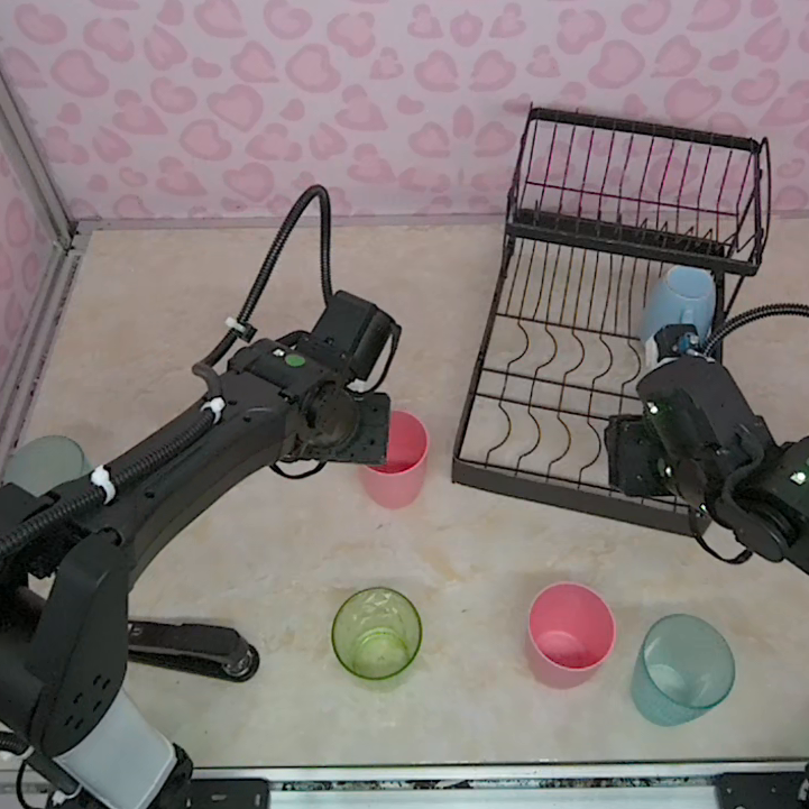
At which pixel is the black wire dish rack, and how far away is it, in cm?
(633, 242), 87.0 cm
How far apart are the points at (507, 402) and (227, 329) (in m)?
0.413
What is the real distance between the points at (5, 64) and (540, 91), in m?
0.680
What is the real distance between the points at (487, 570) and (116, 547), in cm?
52.6
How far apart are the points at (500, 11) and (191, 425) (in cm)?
67.9
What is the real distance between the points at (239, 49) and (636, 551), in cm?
75.8
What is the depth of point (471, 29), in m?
1.036
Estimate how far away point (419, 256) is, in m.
1.199
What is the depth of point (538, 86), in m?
1.095
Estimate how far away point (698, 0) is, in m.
1.006
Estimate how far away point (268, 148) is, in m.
1.168
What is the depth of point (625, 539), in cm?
92.2
